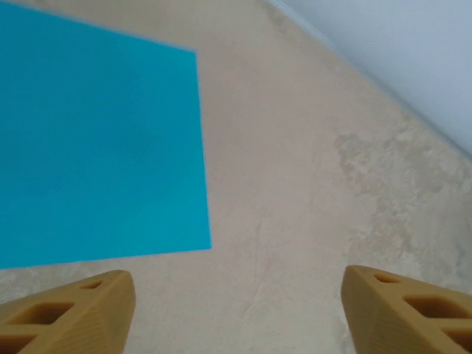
In which direction and by how much should the end effector translate sideways to align with the sheet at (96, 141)?
Answer:
10.8 cm left.
If the gripper moves 7.9 cm in the direction it points, is it still short of the sheet, or not? (Y/N)
Answer:
Y.
